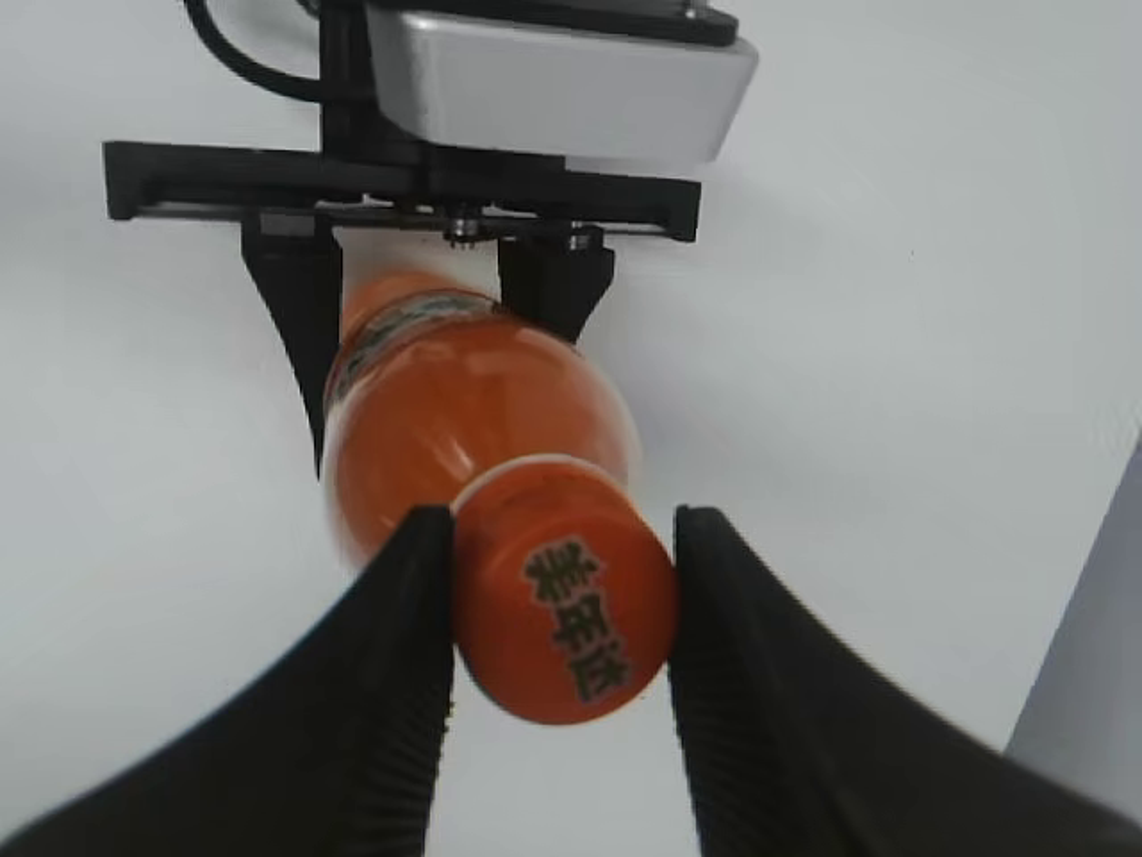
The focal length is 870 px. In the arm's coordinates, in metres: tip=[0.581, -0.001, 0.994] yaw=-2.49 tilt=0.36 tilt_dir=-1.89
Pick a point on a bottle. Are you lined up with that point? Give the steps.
Bottle: at (466, 420)
Going straight down, the gripper lands at: (567, 579)
Offset right in the image ≈ -0.008 m
Offset up in the image ≈ 0.016 m
Image right, in the arm's axes = (cos(yaw), sin(yaw)) = (cos(-2.49), sin(-2.49)) = (-0.795, -0.606)
Image up, in the arm's axes = (-sin(yaw), cos(yaw)) = (0.606, -0.795)
Move = offset right · image right + offset up · image up = -0.008 · (-0.795, -0.606) + 0.016 · (0.606, -0.795) = (0.016, -0.008) m
Target = tip + move = (0.581, -0.001) + (0.016, -0.008) = (0.597, -0.009) m
Distance to move = √(0.016² + (-0.008)²) = 0.018 m
Lined up (within 0.02 m)? 0.018 < 0.02, so yes
